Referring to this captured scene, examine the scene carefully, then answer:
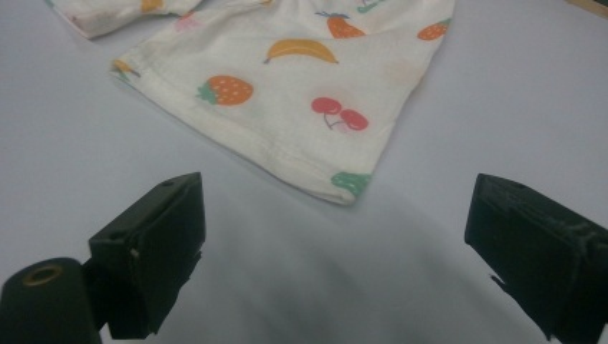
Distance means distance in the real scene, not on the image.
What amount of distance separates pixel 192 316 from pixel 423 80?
194 millimetres

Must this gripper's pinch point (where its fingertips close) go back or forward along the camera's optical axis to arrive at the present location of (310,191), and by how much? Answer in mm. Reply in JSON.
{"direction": "forward", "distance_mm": 38}

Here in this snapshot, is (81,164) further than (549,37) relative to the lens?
No

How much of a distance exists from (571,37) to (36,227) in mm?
397

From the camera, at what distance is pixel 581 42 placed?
26.9 centimetres

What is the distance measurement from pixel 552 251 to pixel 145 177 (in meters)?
0.148

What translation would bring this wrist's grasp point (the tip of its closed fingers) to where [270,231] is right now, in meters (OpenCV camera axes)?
(-0.023, 0.020, 0.025)

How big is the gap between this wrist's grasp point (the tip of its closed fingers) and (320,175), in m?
0.045

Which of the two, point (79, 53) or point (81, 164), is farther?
point (79, 53)

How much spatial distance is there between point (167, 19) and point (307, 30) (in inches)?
3.76

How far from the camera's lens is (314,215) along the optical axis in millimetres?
144

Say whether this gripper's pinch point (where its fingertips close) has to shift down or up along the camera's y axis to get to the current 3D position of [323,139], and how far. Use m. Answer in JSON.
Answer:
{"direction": "up", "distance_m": 0.024}

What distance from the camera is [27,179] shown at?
0.444 ft

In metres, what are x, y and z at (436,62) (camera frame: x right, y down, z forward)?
(0.096, -0.079, 0.224)

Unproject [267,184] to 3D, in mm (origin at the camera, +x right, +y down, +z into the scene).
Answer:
(-17, 6, 150)

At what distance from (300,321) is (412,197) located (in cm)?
8.1

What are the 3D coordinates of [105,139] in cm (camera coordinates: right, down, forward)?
(-9.7, -1.6, 15.1)

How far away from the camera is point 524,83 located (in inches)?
8.82

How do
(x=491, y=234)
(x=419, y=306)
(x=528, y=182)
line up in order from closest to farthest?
(x=491, y=234)
(x=419, y=306)
(x=528, y=182)

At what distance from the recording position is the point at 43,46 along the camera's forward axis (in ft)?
0.588

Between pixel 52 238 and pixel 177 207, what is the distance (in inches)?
3.46

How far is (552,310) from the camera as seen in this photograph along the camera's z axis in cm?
6.5

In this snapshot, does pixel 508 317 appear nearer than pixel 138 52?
Yes

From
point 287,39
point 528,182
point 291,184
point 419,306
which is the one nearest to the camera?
point 419,306

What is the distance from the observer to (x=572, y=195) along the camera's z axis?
0.561 feet

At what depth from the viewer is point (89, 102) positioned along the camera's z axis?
0.162 meters

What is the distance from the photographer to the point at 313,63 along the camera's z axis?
19.9 cm
